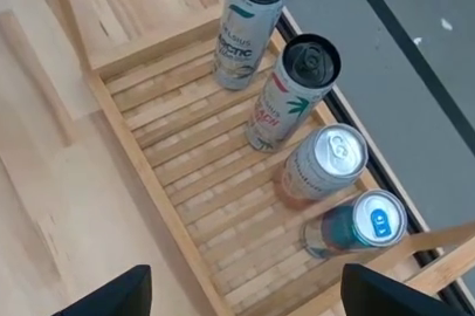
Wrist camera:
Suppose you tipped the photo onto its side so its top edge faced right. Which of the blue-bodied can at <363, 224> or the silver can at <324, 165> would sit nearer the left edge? The blue-bodied can
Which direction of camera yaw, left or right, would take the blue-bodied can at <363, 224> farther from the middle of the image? Left
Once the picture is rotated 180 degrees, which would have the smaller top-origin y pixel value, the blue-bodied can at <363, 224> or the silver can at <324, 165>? The blue-bodied can
